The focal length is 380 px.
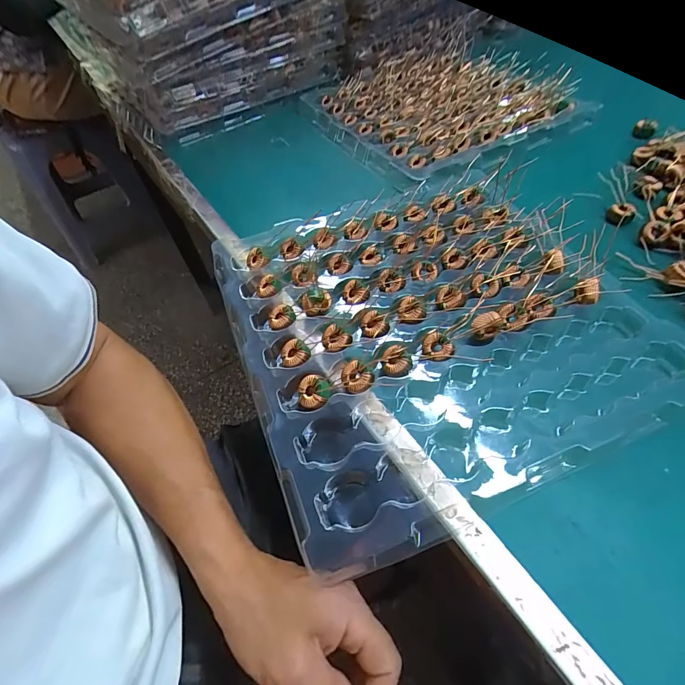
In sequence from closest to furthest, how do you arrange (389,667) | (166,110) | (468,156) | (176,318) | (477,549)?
(477,549) → (389,667) → (468,156) → (166,110) → (176,318)

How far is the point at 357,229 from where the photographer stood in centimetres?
35.5

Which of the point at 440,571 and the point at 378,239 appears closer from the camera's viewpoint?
the point at 378,239

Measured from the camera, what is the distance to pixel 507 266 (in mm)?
313

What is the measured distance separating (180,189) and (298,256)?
21.3cm

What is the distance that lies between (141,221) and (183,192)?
125.8cm

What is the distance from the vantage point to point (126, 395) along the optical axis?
315 millimetres

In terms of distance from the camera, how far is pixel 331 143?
0.510 m

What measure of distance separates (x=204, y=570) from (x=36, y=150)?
149.9 centimetres

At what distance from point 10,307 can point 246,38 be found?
1.567 feet

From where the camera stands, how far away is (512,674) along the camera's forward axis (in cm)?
68.3

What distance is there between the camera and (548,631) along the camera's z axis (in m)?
0.181

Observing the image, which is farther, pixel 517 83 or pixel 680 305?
pixel 517 83

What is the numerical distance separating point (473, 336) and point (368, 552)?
16.3 centimetres

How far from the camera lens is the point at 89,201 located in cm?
156.0

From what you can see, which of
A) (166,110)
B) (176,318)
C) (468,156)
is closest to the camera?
(468,156)

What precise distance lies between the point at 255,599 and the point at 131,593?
0.259 ft

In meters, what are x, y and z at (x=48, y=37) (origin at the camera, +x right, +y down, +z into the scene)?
(-0.765, -0.794, 0.990)

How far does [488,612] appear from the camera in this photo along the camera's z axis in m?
0.740

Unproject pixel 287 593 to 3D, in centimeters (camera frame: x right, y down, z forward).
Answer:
(-3.4, 15.7, 23.8)

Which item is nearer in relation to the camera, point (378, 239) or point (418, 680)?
point (378, 239)

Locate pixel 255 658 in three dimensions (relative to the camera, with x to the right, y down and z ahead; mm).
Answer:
(-50, 183, 220)

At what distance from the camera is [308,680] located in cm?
21.6
